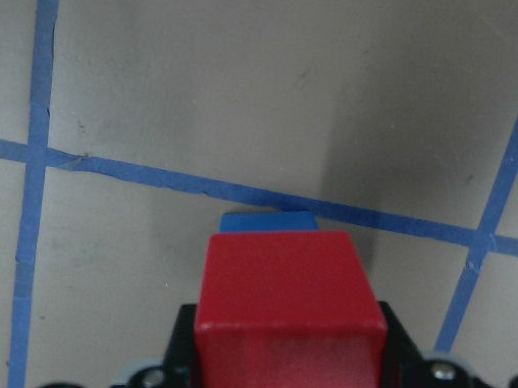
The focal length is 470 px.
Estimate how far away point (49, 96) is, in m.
0.23
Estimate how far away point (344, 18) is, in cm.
22.3
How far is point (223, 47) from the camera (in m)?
0.23
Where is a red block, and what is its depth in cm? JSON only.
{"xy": [292, 325], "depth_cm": 12.4}
